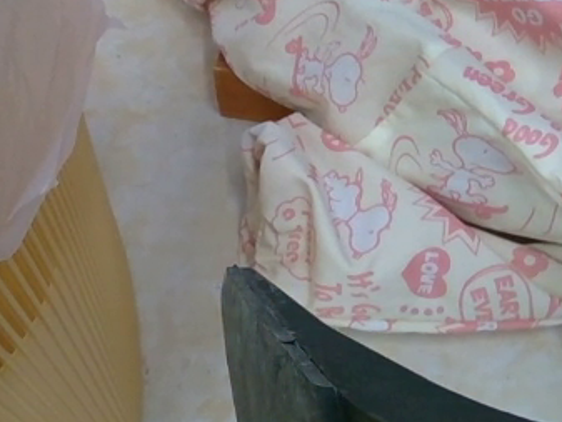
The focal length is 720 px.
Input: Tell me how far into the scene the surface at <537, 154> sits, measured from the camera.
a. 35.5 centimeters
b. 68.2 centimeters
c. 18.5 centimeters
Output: a. 35.5 centimeters
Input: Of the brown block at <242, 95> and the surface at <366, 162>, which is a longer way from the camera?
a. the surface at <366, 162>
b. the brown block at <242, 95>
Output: b. the brown block at <242, 95>
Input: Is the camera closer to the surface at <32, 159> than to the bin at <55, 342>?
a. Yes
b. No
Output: a. Yes
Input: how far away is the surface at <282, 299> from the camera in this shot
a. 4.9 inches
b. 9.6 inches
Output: a. 4.9 inches
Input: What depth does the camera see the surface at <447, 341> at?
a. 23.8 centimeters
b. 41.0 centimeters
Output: b. 41.0 centimeters
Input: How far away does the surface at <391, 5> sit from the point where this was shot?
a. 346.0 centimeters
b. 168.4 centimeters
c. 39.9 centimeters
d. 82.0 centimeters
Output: c. 39.9 centimeters
